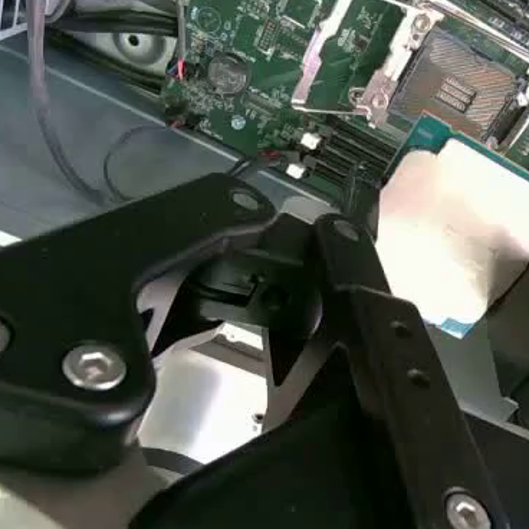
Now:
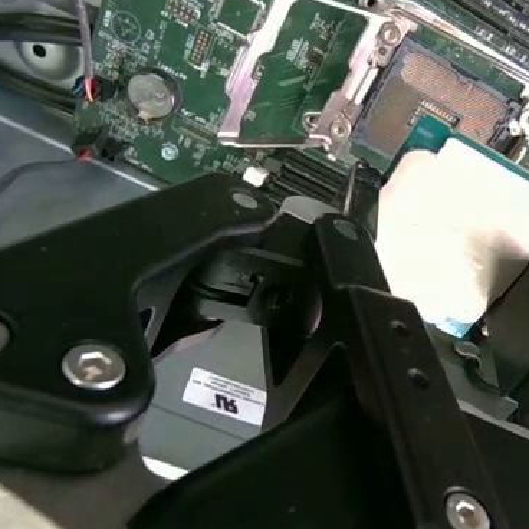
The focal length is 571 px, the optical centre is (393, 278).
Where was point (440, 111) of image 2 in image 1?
[461, 86]
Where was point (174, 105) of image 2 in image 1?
[244, 83]
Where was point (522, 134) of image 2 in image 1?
[528, 104]
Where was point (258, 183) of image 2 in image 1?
[312, 146]
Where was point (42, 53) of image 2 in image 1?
[135, 43]
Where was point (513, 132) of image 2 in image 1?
[521, 103]
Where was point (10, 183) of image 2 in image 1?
[120, 144]
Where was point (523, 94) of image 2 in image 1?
out of view
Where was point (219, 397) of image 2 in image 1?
hidden
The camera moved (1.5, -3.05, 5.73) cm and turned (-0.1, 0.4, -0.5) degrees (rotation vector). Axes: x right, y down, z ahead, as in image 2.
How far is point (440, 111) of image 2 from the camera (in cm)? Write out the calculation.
Same point in image 1: (461, 86)
Lens distortion: small
With the camera's turn undone = (461, 86) rotated by (0.1, -0.4, 0.5) degrees = (459, 86)
Shift in y = 86 - 111 = -25 px
Pixels from centre = 86 - 278 = -192 px
Depth = (focal length · move down - pixels from centre · move ahead) / shift = (571 · (-3.05) - (-192) · 5.73) / (-25) = (-1741.55 - (-1100.16)) / (-25) = -641.39 / (-25) = 25.7 cm
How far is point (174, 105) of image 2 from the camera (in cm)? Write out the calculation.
Same point in image 1: (244, 83)
Lens distortion: small
With the camera's turn undone = (244, 83) rotated by (0.1, -0.4, 0.5) degrees = (241, 80)
Shift in x = 241 - 174 = 67 px
Pixels from centre = 241 - 393 = -152 px
Depth = (focal length · move right - pixels from centre · move ahead) / shift = (571 · 1.5 - (-152) · 5.73) / 67 = (856.5 - (-870.96)) / 67 = 1727.46 / 67 = 25.8 cm
